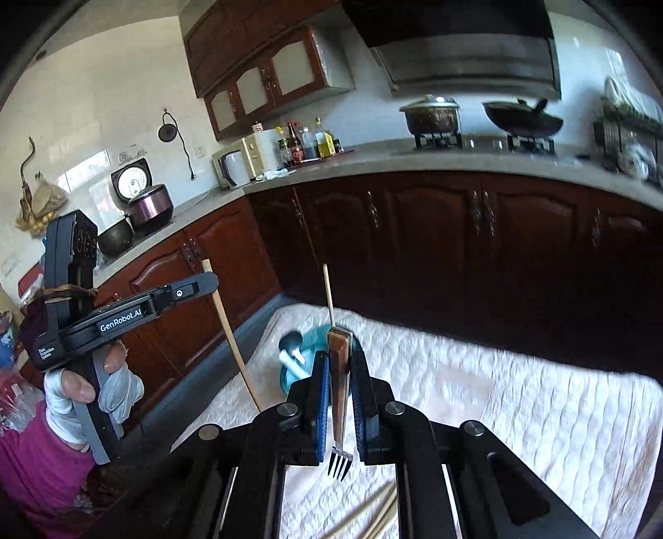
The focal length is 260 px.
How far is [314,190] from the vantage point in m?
1.03

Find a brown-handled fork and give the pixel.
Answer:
[339,456]

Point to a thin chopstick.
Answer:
[329,294]

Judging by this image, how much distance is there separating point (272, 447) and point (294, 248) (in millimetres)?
1319

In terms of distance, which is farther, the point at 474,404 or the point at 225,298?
the point at 225,298

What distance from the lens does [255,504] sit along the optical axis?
0.04 meters

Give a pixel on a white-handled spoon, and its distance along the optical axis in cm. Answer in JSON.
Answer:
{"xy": [296, 367], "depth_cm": 35.4}

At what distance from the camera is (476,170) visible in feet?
2.03

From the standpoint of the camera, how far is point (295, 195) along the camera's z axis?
43.39 inches

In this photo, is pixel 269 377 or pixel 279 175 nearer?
pixel 269 377

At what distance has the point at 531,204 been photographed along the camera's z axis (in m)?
0.58

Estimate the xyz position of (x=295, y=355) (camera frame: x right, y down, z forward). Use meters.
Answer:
(-0.054, 0.084, 0.353)

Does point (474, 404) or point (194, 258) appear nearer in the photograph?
point (474, 404)

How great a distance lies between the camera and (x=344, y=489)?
28.1 cm

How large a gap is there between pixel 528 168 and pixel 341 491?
34.26 inches

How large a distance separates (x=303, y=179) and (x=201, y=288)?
0.95m

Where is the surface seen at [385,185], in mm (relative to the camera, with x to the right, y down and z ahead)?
(185, -393, 846)

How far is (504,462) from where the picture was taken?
4.7cm

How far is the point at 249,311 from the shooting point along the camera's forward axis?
148.0 centimetres

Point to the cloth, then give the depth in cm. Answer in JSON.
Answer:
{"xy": [518, 398], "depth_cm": 28.4}

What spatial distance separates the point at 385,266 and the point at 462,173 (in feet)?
1.71
